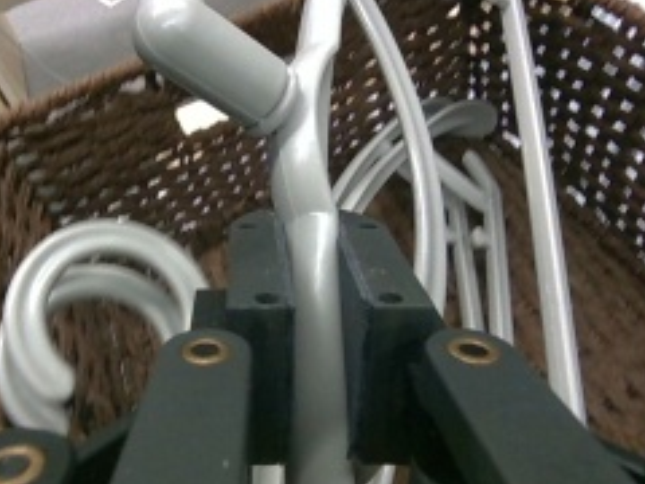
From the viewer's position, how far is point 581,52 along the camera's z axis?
256 mm

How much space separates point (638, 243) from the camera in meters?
0.28

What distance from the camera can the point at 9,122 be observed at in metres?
0.24

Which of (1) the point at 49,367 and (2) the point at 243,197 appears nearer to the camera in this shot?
(1) the point at 49,367

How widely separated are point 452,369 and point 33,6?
223.9 cm

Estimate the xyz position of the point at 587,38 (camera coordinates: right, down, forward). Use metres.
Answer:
(0.109, -0.084, 0.251)

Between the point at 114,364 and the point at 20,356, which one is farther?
the point at 114,364

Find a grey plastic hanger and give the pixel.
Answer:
(310, 259)

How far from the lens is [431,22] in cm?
30.4

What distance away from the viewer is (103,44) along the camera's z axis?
167.2 cm

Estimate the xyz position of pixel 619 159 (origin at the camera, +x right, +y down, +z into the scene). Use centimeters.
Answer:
(12.8, -3.6, 26.7)

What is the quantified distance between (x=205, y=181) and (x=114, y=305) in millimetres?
83

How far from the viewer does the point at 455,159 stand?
0.33 meters

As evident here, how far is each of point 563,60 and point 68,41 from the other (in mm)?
1782

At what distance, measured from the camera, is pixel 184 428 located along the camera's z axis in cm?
5.9

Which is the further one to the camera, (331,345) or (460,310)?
(460,310)

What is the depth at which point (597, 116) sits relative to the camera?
267mm

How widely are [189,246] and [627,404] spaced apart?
0.22 meters
